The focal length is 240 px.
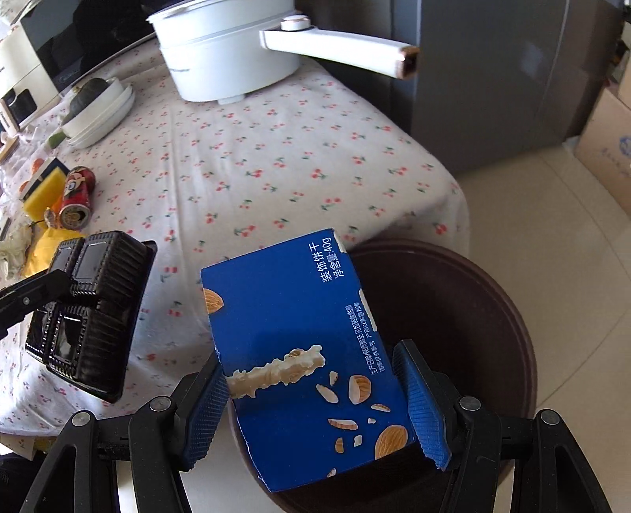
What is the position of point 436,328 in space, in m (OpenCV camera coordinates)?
(0.145, 0.078, 0.316)

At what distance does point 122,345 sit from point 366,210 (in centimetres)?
21.1

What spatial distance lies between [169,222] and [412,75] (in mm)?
297

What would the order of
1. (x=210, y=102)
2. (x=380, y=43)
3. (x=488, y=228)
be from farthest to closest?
(x=488, y=228) → (x=210, y=102) → (x=380, y=43)

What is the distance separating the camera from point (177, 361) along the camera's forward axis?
239 mm

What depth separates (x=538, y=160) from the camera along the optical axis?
2.091ft

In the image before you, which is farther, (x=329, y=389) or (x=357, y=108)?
(x=357, y=108)

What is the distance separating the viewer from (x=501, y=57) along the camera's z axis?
1.104 ft

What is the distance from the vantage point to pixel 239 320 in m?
0.106

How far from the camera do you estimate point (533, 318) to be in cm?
43.7

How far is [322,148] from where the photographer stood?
290 mm

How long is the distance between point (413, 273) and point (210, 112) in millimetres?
365

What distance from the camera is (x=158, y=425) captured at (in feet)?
0.202

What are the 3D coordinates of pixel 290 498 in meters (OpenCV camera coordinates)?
(-0.019, 0.181, 0.165)

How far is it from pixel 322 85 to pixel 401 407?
16.90 inches

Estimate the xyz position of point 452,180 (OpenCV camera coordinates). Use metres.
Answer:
(0.139, -0.085, 0.257)

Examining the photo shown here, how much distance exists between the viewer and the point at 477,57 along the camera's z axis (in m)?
0.331

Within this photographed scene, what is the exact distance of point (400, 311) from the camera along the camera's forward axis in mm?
332

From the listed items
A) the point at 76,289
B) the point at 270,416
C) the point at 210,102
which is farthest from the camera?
the point at 210,102

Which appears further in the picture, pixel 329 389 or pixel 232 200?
pixel 232 200

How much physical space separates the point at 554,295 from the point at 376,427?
60.6 centimetres

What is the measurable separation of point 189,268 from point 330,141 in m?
0.198
